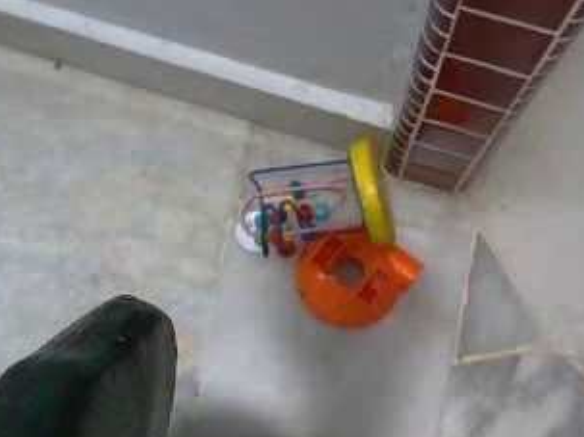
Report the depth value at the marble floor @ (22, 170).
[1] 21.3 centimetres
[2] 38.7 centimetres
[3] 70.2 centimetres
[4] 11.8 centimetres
[3]
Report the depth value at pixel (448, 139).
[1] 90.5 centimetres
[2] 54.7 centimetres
[2]
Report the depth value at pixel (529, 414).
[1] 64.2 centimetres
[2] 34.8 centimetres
[1]
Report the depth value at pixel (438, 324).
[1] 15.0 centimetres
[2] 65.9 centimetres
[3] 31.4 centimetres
[2]
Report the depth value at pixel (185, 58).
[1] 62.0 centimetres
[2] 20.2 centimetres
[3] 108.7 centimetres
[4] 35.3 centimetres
[1]
